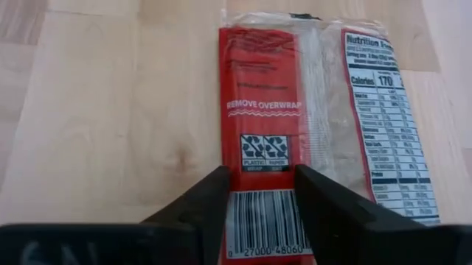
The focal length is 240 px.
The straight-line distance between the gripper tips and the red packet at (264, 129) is 2 cm.
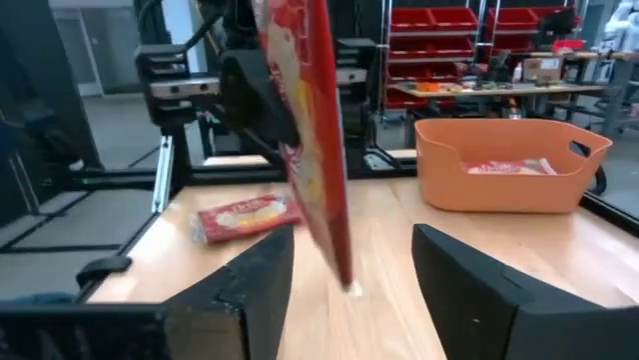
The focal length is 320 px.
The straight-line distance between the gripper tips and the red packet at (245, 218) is 41 cm.
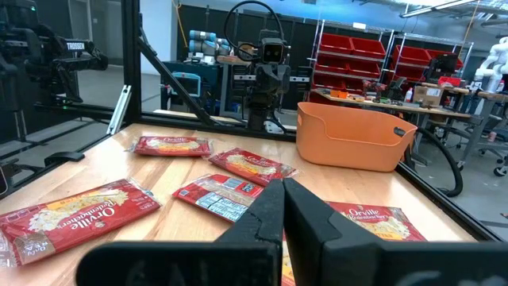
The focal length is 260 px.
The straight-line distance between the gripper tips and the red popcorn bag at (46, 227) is 32 cm.
